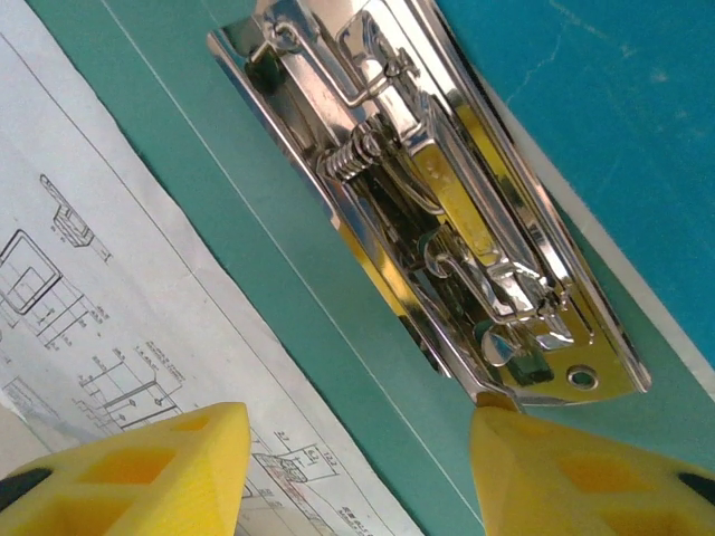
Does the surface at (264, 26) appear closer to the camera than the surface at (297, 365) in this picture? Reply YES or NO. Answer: YES
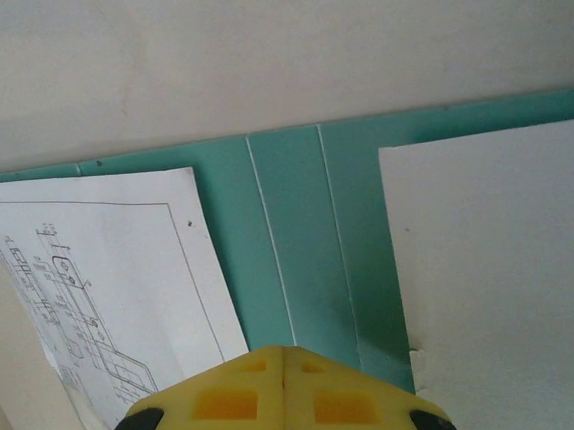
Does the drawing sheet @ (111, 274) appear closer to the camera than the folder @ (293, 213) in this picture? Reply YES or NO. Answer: NO
